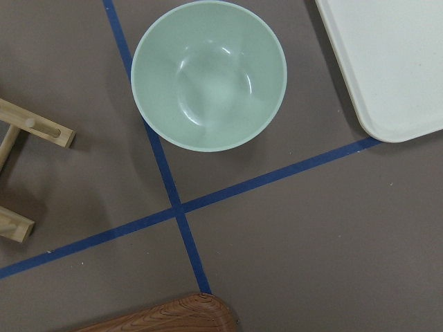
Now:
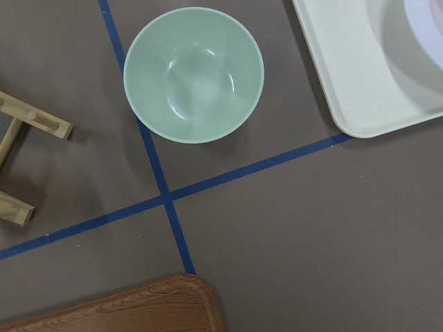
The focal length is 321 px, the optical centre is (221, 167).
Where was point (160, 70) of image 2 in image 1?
[170, 71]
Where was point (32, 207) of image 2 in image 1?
[32, 222]
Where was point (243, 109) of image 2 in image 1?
[263, 113]
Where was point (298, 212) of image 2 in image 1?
[323, 224]
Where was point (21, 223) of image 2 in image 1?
[20, 240]
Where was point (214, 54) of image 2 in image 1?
[229, 53]
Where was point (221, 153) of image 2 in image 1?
[238, 161]
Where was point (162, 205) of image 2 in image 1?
[173, 218]
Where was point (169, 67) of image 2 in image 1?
[180, 67]
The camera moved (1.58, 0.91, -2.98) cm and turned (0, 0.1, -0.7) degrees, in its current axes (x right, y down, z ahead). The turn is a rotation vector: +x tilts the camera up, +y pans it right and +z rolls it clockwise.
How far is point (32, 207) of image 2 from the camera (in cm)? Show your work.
Same point in image 1: (32, 222)
Lens distortion: small
With the camera's turn undone = (32, 222) rotated by (0, -0.1, 0.7) degrees = (31, 220)
Shift in y = 220 - 207 = 13 px
Pixels from centre = 220 - 167 = 53 px
Depth = (focal length × move down - pixels from centre × move ahead) / shift = (321 × 0.91 - 53 × (-2.98)) / 13 = (292.11 - (-157.94)) / 13 = 450.05 / 13 = 34.6 cm
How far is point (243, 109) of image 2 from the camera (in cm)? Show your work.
Same point in image 1: (263, 113)
Lens distortion: small
With the camera's turn undone = (263, 113) rotated by (0, -0.1, 0.7) degrees = (263, 114)
Shift in x = 263 - 243 = 20 px
Pixels from centre = 263 - 221 = 42 px
Depth = (focal length × move right - pixels from centre × move ahead) / shift = (321 × 1.58 - 42 × (-2.98)) / 20 = (507.18 - (-125.16)) / 20 = 632.34 / 20 = 31.6 cm
